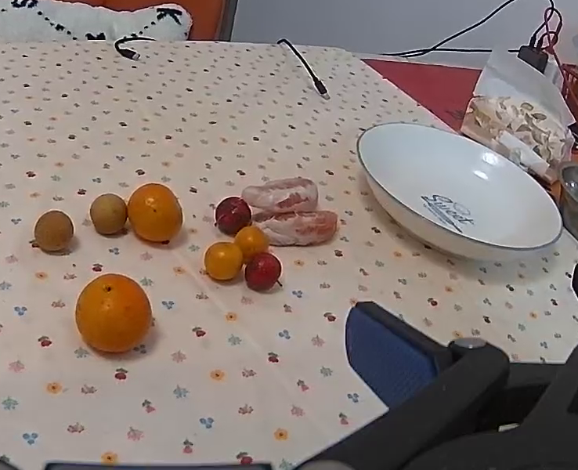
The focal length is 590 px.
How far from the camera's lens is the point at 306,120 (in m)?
0.63

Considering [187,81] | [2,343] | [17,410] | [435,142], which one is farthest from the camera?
[187,81]

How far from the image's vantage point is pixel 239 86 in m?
0.67

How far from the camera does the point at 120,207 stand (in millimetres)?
383

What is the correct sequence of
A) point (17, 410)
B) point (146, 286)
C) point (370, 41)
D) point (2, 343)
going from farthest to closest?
point (370, 41), point (146, 286), point (2, 343), point (17, 410)

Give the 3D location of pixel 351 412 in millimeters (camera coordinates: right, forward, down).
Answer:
(38, 323, 101)

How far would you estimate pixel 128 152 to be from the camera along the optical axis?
48.3cm

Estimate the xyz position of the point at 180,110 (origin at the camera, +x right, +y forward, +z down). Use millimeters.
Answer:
(-109, 575, -127)

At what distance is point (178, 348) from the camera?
326 millimetres

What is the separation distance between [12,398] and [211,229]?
20.2cm

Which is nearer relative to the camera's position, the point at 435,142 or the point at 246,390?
the point at 246,390

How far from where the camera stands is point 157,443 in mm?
271

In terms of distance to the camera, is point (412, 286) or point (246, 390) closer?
point (246, 390)

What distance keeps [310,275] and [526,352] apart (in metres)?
0.17

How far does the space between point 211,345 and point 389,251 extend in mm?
186

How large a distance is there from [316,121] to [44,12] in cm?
62.2

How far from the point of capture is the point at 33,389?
0.27m

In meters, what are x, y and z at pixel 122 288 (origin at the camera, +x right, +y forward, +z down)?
(-0.088, 0.303, 0.030)

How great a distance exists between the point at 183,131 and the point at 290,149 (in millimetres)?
105

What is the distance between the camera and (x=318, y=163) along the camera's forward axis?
0.56 m

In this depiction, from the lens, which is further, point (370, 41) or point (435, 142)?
point (370, 41)

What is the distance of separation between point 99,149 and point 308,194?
0.18 metres

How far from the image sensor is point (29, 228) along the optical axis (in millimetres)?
369
